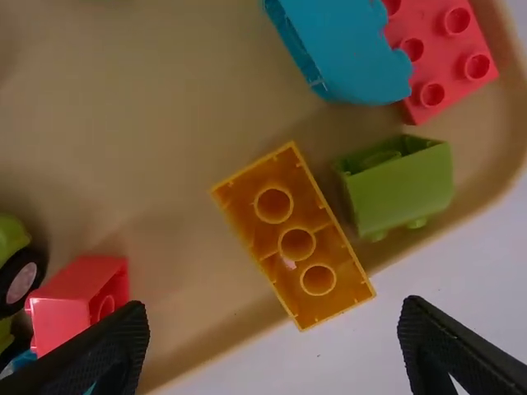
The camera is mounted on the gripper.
How far do the arm's fingertips sit from the blue brick @ (x=346, y=49) (cm)?
Answer:
Distance is 7.9 cm.
Please estimate the fingertips' distance from the upside-down orange-yellow brick @ (x=294, y=239). [cm]
Answer:
I'd put it at 3.1 cm.
You're trying to reach the red brick @ (x=445, y=49). Move left or right?
Answer:
It's right for the red brick @ (x=445, y=49).
Is the pinkish-red brick @ (x=81, y=297) right of the gripper or left of it?
Answer:
Left for the pinkish-red brick @ (x=81, y=297).
How much lateral travel brings the tool tip in line with the green brick @ (x=399, y=185) (cm)?
Answer:
Something like 4.0 cm right.
How much reach is still needed along the approach axis to get level with the pinkish-red brick @ (x=81, y=297) (cm)?
Answer:
Roughly 1.3 cm ahead of the tips.
